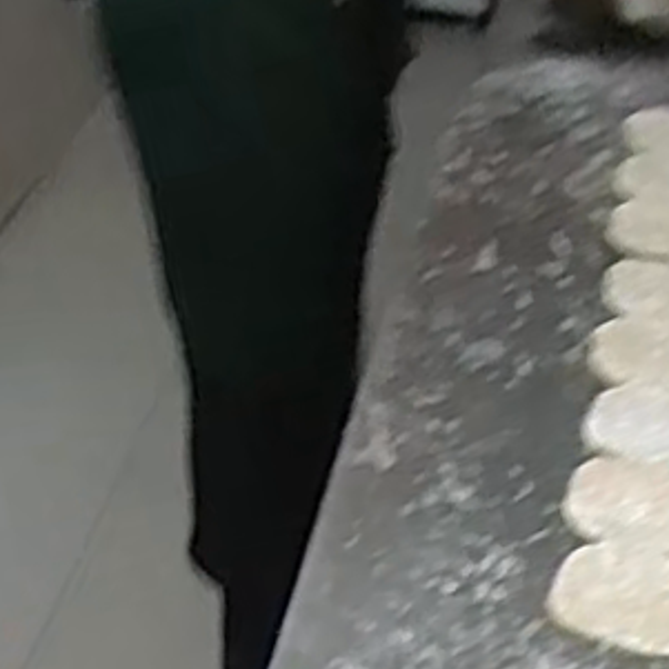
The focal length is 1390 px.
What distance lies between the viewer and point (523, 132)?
1.11 m

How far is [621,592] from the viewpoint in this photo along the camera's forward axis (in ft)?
2.39

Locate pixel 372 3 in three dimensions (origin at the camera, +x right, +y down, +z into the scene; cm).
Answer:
(3.5, -29.0, 127.3)

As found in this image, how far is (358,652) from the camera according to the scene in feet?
2.29

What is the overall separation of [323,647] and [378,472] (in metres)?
0.14

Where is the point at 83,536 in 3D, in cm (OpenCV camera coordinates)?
(-37.5, 30.3, 208.7)

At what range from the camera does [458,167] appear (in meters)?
1.08

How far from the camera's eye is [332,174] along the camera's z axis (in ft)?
5.19

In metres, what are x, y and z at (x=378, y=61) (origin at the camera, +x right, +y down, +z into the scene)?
(0.044, -0.263, 1.388)

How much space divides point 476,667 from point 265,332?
3.744ft

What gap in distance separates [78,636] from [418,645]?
143.6 centimetres

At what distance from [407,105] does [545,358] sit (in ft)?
1.38

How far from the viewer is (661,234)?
1.01m

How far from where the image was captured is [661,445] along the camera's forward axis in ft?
2.74

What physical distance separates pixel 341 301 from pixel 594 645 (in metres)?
1.07

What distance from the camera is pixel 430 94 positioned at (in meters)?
1.24

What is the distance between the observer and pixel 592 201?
3.432ft

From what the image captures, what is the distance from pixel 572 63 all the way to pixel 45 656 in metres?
1.26
